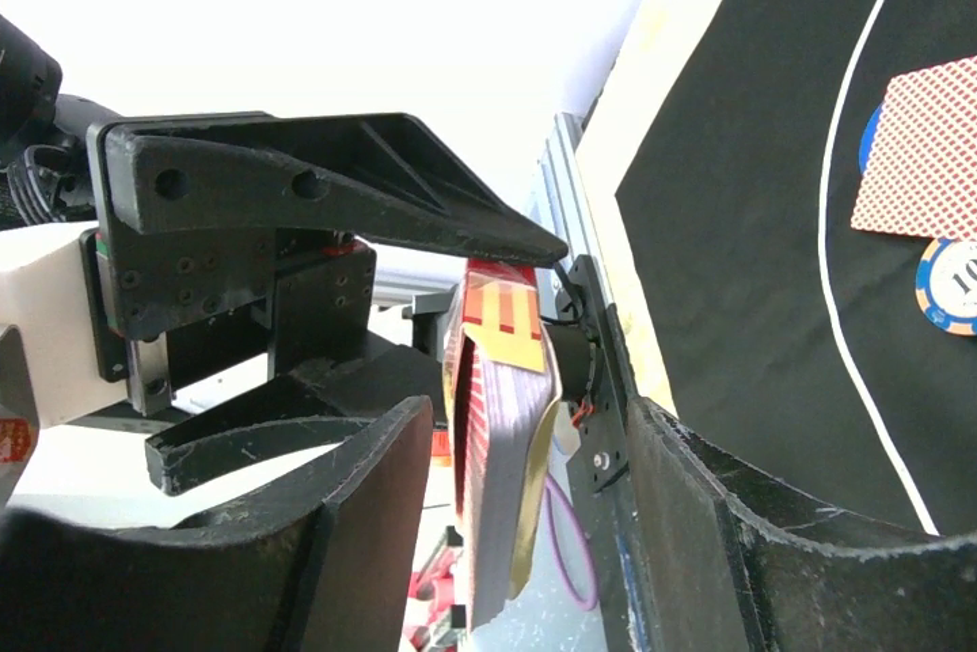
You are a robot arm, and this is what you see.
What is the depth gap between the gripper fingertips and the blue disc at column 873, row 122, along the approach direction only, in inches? Looks like 6.1 in.
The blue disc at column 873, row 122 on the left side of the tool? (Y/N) N.
